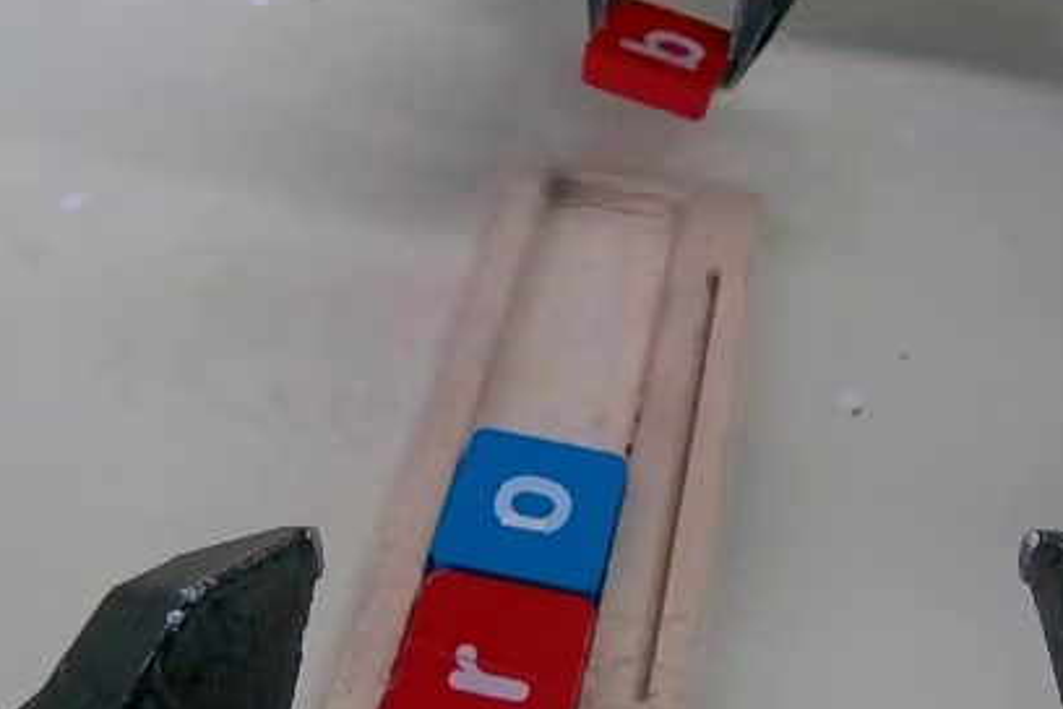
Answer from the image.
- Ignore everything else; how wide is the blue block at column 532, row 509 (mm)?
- 31mm or so.
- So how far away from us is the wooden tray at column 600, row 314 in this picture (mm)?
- 219mm from the camera.
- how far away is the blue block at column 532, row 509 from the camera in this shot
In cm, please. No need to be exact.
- 19cm or so.
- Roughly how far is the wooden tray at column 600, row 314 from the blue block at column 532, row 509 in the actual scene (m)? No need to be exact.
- The distance is about 0.05m.
